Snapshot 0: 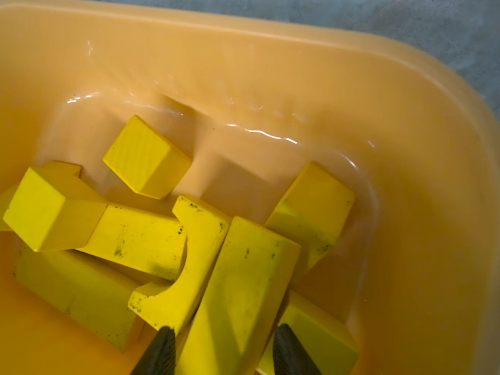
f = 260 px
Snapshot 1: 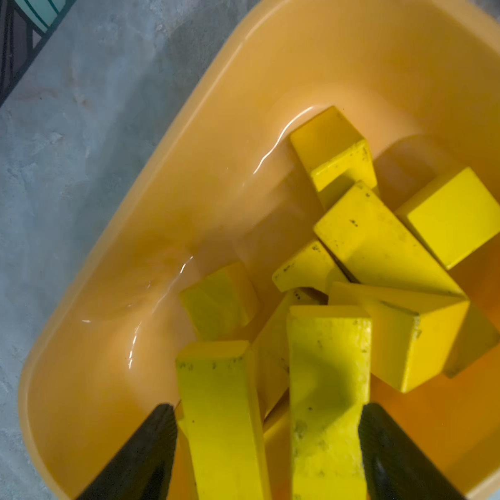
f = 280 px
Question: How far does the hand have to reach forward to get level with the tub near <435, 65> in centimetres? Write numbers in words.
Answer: Seven centimetres

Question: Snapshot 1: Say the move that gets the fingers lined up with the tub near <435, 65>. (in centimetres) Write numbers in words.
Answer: Right seven centimetres, up ten centimetres

